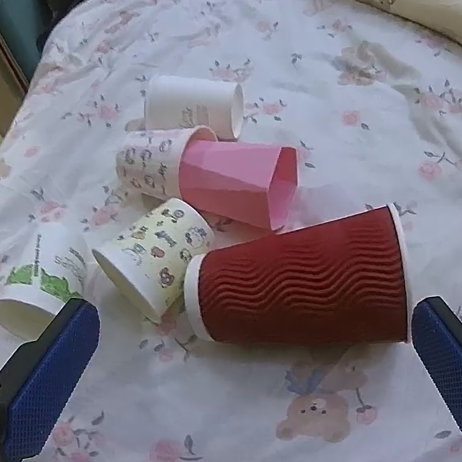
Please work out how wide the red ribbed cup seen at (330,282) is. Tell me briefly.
Probably around 0.067 m.
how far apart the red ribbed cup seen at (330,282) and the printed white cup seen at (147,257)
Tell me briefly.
They're about 0.118 m apart.
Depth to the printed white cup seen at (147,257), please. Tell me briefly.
0.240 m.
